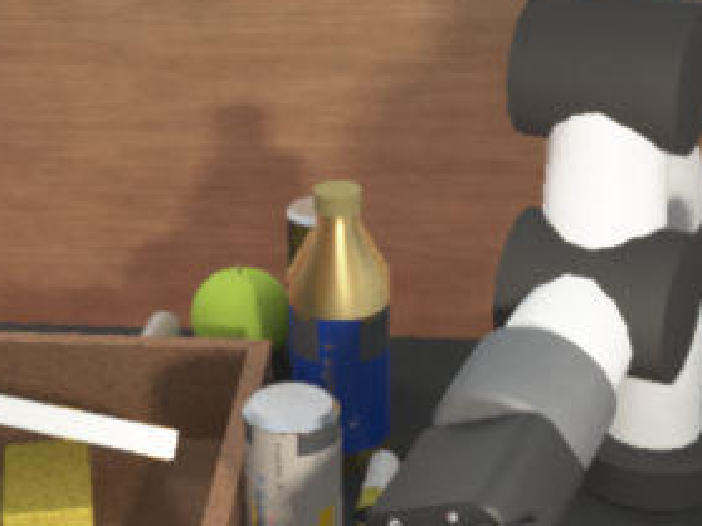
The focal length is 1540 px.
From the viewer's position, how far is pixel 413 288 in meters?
1.487

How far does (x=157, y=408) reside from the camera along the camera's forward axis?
1063 millimetres

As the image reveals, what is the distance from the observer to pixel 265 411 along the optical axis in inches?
33.26

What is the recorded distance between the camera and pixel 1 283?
1.520m

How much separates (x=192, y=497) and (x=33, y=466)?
0.105 m

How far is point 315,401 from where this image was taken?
0.855m

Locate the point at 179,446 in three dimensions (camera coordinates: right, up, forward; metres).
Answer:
(-0.117, -0.127, 1.061)

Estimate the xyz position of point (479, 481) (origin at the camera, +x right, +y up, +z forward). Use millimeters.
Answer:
(54, -94, 682)

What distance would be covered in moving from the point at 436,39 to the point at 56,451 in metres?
0.568

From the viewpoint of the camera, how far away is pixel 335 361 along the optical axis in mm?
1003

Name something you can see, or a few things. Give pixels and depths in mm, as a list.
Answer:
- sponge [46, 497]: 951 mm

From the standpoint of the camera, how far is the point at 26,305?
152.9cm

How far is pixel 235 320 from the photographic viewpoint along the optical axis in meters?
1.134
